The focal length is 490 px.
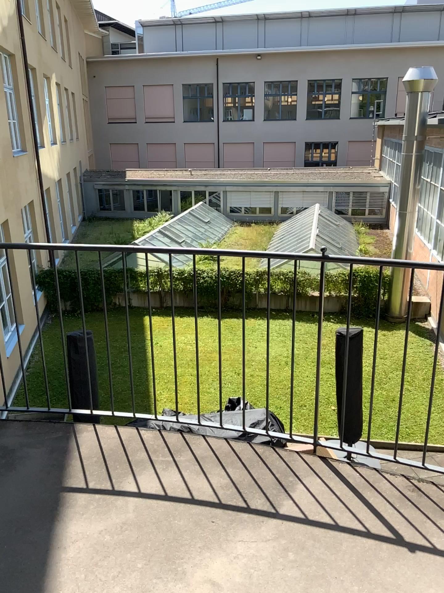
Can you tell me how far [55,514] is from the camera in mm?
2105

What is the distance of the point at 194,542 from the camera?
1.96 m

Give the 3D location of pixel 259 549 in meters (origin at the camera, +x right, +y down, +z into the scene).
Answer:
(0.15, 1.01, 1.92)

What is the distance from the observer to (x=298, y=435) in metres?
2.56

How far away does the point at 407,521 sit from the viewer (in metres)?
2.02

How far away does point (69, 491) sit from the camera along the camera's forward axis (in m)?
2.23

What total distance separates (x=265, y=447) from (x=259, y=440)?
5 centimetres

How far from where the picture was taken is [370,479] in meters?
2.27

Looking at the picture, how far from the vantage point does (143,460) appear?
2430 millimetres

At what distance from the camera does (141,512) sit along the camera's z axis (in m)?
2.12

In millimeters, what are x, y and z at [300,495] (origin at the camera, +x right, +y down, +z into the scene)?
(352, 908, 2178)

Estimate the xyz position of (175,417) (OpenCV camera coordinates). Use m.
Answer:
(-0.25, 0.71, 2.76)

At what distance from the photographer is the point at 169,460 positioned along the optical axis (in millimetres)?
2428

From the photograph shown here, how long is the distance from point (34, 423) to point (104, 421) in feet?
1.28
